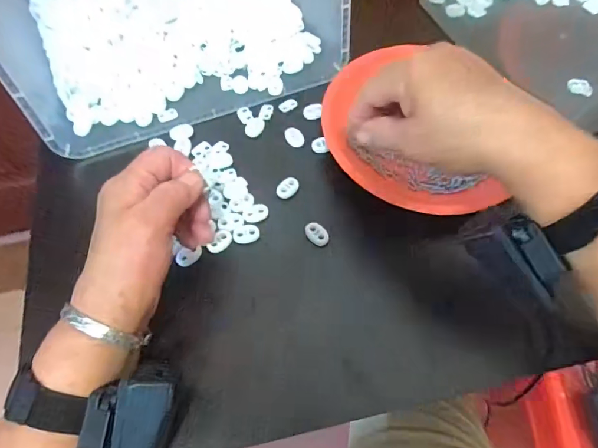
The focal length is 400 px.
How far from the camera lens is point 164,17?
42.4 centimetres

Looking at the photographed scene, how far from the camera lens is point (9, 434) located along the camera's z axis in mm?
228

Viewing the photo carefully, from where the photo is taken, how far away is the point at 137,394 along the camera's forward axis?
22.0 centimetres

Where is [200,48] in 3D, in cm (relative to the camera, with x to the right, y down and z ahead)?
(-10.4, -18.5, 42.8)

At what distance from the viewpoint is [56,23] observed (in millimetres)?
383

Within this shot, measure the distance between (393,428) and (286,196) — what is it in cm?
30.8

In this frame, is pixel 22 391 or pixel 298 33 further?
pixel 298 33

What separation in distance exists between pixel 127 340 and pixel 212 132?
0.733 feet

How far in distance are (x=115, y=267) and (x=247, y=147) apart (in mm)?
196

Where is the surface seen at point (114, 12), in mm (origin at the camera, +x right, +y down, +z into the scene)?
(-182, -208, 398)

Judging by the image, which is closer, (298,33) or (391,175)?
(391,175)

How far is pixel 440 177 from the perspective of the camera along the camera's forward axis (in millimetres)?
374

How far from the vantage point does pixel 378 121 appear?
0.295 metres

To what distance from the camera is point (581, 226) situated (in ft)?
0.738

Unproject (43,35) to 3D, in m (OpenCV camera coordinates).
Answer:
(-0.242, -0.179, 0.383)

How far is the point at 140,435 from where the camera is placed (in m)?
0.221

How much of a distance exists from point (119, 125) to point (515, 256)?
0.357 m

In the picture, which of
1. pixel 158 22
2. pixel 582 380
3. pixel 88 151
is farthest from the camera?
pixel 582 380

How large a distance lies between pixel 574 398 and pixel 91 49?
0.723 meters

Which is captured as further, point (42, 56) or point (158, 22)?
point (158, 22)

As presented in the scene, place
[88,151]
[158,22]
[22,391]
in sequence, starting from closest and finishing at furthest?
[22,391]
[88,151]
[158,22]

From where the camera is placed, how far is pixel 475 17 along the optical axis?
48.1 centimetres

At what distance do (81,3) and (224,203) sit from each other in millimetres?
243
